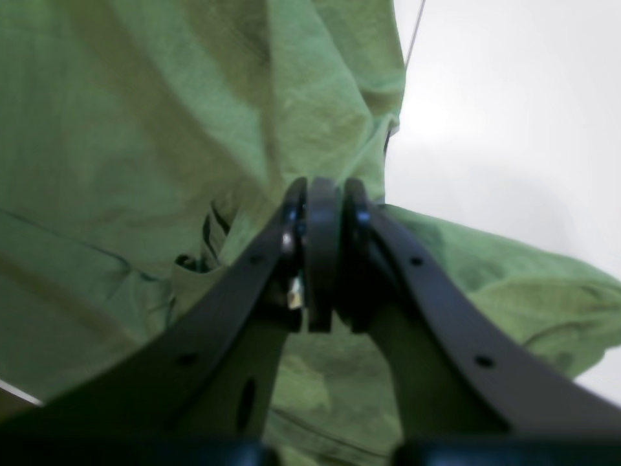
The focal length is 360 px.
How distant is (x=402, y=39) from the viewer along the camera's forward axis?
0.175 metres

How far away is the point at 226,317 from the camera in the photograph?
6.7 cm

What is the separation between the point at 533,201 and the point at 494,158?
30 mm

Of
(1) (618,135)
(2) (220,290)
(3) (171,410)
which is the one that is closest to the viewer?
(3) (171,410)

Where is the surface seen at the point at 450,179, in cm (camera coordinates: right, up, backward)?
(7.3, 2.8, -18.0)

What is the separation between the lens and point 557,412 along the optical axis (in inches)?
1.78

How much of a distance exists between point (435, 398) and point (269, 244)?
50mm

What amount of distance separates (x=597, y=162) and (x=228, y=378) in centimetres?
19.4

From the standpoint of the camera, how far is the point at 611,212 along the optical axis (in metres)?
0.166

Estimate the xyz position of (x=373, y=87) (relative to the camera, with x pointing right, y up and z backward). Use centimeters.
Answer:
(3.1, 7.1, -17.2)

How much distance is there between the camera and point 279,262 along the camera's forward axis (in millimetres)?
85

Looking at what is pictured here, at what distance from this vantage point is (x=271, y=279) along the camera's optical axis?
0.261 ft

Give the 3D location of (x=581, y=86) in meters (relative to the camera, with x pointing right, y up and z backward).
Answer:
(0.129, 0.070, -0.159)

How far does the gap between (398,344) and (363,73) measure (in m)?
0.139

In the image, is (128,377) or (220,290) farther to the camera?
(220,290)

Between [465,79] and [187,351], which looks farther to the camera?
[465,79]

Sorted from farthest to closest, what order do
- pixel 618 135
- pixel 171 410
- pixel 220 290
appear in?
pixel 618 135
pixel 220 290
pixel 171 410

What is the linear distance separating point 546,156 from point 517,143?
0.052 feet

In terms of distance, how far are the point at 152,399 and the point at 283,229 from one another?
51 mm

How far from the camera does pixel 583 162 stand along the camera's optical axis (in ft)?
0.540

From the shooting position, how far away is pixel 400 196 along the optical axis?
18.6 centimetres

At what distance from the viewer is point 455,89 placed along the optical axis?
173mm

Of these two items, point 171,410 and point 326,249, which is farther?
point 326,249
